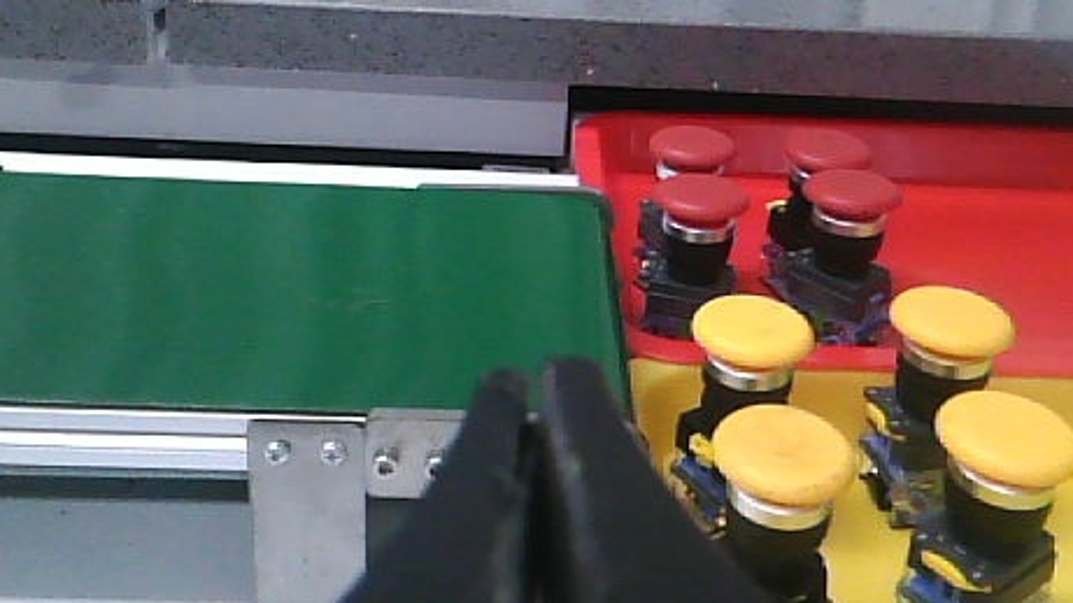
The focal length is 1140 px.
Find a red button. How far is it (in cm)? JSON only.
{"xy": [846, 192], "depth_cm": 46.2}
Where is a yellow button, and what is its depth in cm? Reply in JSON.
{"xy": [778, 452], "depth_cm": 30.9}
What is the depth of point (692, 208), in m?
0.444
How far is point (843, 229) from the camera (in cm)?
45.9
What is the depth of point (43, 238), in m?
0.410
